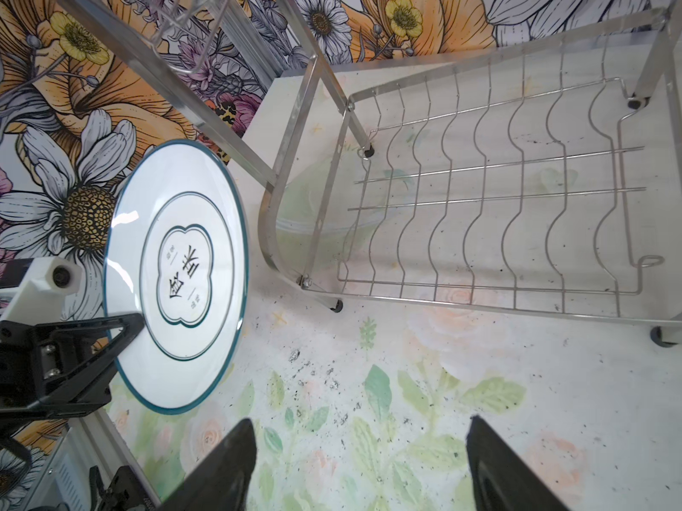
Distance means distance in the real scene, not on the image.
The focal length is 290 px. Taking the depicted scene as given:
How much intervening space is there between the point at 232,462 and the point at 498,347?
260 millimetres

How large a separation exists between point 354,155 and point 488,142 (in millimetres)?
189

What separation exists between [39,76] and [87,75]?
5.4 cm

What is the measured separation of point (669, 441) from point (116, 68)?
31.02 inches

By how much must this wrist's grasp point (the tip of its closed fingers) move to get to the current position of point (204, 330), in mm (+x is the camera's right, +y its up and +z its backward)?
(-113, -1, -136)

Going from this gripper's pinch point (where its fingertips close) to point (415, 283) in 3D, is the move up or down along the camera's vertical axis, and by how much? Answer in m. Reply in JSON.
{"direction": "up", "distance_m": 0.023}

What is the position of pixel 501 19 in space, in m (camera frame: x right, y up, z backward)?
(0.218, 0.297, -0.383)

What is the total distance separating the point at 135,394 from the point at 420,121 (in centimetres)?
44.0

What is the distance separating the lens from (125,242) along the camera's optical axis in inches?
11.25

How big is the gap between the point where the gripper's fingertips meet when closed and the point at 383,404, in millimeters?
225

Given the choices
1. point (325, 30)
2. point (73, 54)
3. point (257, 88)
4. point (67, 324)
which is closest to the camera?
point (67, 324)

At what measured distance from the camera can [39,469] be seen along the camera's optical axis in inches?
20.92

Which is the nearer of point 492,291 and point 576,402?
point 576,402

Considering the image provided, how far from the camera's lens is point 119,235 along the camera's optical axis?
0.289 metres

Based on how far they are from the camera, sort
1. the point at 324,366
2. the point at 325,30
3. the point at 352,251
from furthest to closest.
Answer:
1. the point at 325,30
2. the point at 352,251
3. the point at 324,366

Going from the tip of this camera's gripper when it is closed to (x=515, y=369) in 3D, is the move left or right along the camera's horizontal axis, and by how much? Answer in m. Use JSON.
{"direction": "right", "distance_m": 0.154}

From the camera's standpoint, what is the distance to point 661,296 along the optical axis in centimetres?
21.8

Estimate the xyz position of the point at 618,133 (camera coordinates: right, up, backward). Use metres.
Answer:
(0.284, 0.116, -0.276)

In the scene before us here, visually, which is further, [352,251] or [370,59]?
[370,59]

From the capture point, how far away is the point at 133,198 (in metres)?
0.281

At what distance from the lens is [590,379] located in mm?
221

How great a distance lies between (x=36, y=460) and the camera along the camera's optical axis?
52.5 cm

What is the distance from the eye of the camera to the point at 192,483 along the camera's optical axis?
68 mm

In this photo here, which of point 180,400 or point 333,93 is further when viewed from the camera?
point 333,93

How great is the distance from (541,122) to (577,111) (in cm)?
3.4

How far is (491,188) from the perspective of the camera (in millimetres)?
319

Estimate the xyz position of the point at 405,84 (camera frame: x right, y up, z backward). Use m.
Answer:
(0.078, 0.188, -0.343)
